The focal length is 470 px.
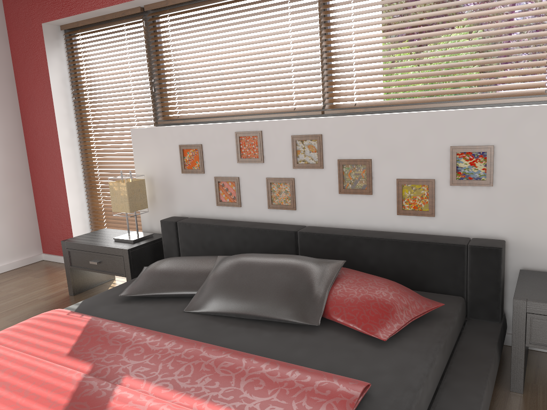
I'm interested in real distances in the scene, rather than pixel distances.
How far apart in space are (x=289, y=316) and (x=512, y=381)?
0.99 metres

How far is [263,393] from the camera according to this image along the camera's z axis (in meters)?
1.55

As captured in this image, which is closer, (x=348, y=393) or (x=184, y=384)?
(x=348, y=393)

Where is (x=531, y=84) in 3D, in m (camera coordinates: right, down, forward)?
(1.31, -0.61, 2.41)

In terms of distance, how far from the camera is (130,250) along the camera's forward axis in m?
3.15

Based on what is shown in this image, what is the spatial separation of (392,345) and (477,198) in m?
0.95

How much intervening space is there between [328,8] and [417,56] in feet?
2.17

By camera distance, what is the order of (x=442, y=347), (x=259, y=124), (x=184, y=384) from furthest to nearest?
(x=259, y=124) > (x=442, y=347) > (x=184, y=384)

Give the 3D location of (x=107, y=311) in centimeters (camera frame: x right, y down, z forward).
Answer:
(-84, 54, 240)

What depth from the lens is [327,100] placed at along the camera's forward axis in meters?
2.99

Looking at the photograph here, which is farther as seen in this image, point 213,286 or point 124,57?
point 124,57

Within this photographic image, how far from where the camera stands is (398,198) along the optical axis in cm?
257

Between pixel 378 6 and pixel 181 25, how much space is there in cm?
150

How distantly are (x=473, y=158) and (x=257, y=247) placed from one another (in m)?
1.32

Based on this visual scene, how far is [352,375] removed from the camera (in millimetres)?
1684

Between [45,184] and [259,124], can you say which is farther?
[45,184]

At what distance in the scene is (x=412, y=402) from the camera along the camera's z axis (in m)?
1.51

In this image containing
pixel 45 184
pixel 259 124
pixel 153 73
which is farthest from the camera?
pixel 45 184

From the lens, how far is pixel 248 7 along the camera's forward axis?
3.20m

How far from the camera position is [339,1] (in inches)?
113

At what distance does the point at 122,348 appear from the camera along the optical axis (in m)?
1.93

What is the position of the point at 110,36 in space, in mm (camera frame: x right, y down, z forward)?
(-1318, -1365, 3838)

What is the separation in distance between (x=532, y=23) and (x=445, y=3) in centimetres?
45
